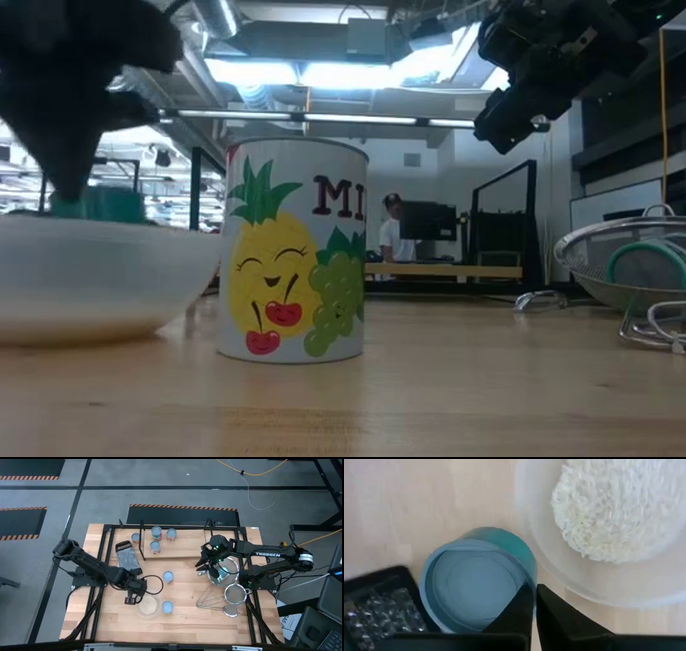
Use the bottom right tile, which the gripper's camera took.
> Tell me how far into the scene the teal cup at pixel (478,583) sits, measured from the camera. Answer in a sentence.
The camera is 11.9 centimetres from the teal cup at pixel (478,583).
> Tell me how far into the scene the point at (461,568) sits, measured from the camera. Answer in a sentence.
The camera is 11.8 centimetres from the point at (461,568).
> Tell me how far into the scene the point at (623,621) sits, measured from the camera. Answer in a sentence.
The camera is 18.4 centimetres from the point at (623,621).
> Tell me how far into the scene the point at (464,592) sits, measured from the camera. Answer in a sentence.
The camera is 12.1 centimetres from the point at (464,592).
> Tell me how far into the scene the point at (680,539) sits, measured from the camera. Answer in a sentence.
The camera is 14.7 centimetres from the point at (680,539).
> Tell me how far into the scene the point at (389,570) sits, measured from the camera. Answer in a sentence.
The camera is 16.8 centimetres from the point at (389,570).
